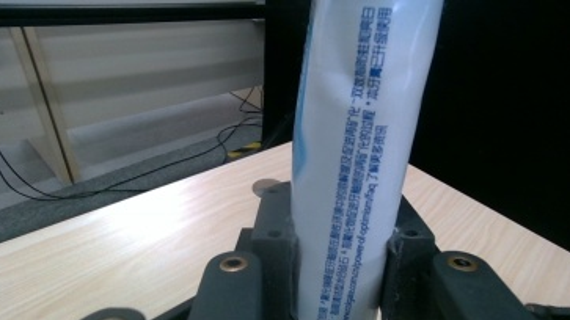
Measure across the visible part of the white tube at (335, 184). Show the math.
True size ≈ 2.5 cm
Edge pixels: (293, 177), (401, 195)
Size in the image = √((401 - 293)² + (195 - 177)²) = 109 px
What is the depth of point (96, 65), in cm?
129.3
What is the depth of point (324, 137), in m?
0.07
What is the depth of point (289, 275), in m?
0.08
